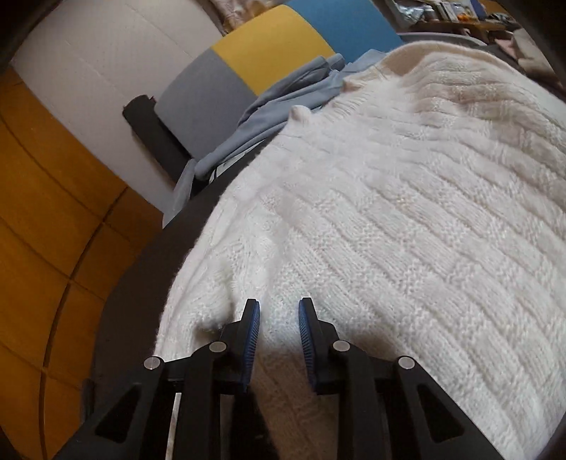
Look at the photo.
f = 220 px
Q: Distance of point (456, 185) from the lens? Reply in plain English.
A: Roughly 9.7cm from the viewpoint.
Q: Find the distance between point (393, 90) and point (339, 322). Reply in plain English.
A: approx 27.7cm
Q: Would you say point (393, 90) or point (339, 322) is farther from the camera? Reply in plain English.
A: Point (393, 90) is the more distant one.
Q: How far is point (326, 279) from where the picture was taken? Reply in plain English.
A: Approximately 12.1cm.
